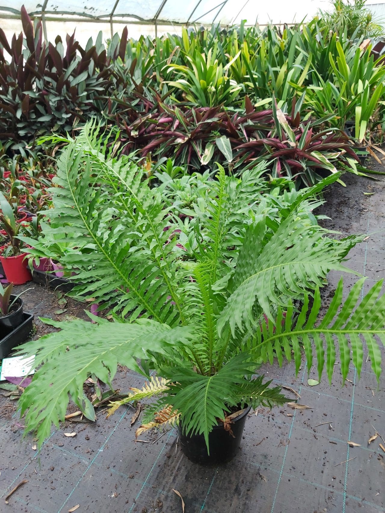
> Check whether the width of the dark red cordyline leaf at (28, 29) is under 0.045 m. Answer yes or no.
no
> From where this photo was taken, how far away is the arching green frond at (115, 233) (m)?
1.43
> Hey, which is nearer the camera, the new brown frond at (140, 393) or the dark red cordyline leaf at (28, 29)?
new brown frond
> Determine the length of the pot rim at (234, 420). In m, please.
0.18
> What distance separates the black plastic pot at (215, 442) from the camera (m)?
1.44
